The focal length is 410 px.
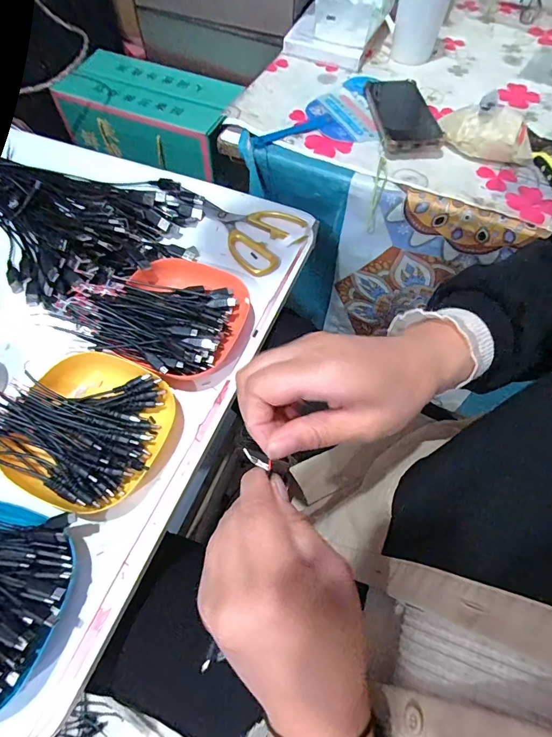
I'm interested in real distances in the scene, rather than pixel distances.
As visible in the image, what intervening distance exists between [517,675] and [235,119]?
642 millimetres

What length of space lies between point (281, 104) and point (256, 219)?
22.1cm

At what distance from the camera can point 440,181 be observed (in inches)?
21.22

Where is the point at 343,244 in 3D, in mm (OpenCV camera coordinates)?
(105, -193, 639)

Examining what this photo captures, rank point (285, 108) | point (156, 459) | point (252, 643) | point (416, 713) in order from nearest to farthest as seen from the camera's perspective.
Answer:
point (252, 643)
point (416, 713)
point (156, 459)
point (285, 108)

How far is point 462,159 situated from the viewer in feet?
1.840

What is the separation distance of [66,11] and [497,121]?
2.299 feet

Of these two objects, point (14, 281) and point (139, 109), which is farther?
point (139, 109)

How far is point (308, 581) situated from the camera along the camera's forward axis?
18.3cm

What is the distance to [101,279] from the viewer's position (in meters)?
0.446

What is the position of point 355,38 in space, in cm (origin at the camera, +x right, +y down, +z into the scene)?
(12.4, -51.2, 63.5)

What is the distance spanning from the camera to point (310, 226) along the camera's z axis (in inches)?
20.57

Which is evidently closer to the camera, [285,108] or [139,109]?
[285,108]

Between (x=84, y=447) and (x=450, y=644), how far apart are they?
0.307 meters

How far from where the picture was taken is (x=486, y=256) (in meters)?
0.548

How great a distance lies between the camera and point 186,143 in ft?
2.339

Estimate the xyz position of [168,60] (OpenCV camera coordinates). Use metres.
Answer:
(-0.213, -0.608, 0.809)

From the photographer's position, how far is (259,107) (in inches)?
23.59

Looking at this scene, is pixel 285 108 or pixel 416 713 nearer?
pixel 416 713

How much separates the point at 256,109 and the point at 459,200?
31.8 cm

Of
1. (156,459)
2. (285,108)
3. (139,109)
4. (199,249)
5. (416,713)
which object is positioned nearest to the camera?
(416,713)

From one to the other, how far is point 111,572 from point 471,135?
0.654 metres

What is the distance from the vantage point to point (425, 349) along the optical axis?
261mm
